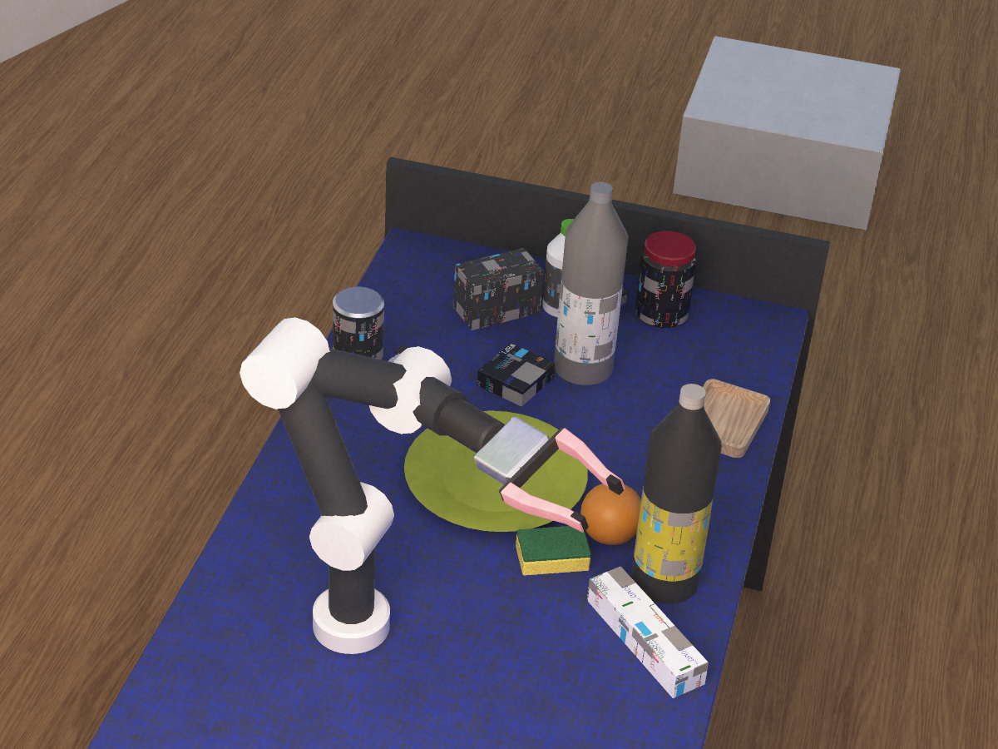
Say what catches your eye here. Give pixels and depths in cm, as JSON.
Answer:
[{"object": "can", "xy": [358, 322], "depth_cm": 268.0}, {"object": "sponge", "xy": [552, 550], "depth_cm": 243.1}]

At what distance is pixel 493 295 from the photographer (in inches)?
111.03

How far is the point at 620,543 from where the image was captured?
246.4 centimetres

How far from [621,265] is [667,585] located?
494 millimetres

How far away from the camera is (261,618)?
235.0cm

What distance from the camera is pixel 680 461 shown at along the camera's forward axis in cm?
226.6

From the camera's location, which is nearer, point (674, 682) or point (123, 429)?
point (674, 682)

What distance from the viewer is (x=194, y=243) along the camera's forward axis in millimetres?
4046

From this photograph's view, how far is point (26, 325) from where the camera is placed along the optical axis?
149.09 inches

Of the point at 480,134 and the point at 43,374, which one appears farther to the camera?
the point at 480,134

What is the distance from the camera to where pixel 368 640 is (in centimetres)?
230.1

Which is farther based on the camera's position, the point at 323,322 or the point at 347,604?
the point at 323,322

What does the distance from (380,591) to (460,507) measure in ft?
0.604

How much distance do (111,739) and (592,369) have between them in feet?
2.985

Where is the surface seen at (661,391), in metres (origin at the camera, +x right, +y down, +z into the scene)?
(0.237, 0.025, 2.752)

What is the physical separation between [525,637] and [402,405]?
35.4 cm

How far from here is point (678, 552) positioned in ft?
7.722

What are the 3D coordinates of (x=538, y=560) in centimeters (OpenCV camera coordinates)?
(5.1, 23.8, 242.0)
